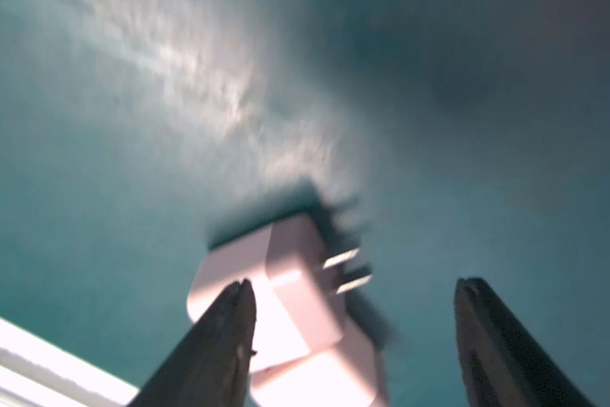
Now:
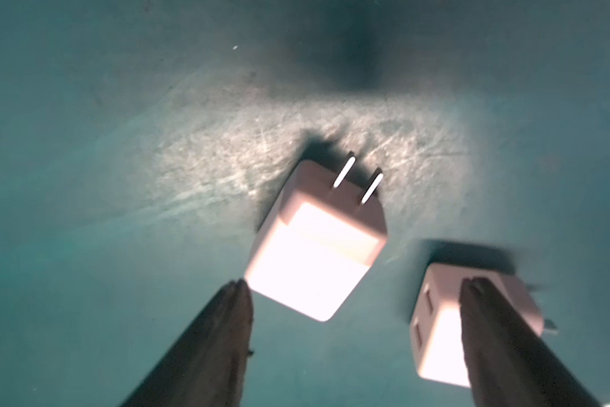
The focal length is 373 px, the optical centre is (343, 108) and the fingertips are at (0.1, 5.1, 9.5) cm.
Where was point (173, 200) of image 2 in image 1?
[152, 48]
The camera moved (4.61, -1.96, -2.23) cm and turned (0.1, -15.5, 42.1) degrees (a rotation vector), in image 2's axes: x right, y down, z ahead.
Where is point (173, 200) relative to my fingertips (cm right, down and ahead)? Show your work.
In image 1: (152, 48)
Lens distortion: small
Corrected for the turn = (152, 48) rotated by (-0.1, 15.5, -42.1) degrees = (267, 151)
Disparity in x = 267 − 173 = 94 px
Pixels from centre = 267 − 343 = -76 px
Depth = (focal length × move right − pixels from centre × move ahead) ÷ disparity = (373 × 4.61 − (-76) × (-2.23)) ÷ 94 = (1719.53 − 169.48) ÷ 94 = 1550.05 ÷ 94 = 16.5 cm
Right of the camera ≈ -7.5 cm
Down from the camera ≈ 3.8 cm
From the fingertips = (right, down, depth) − fingertips = (-7.5, 3.8, 16.5) − (0.1, 5.1, 9.5) = (-7.6, -1.3, 7.0) cm
If I closed now, would that point be between the fingertips? no
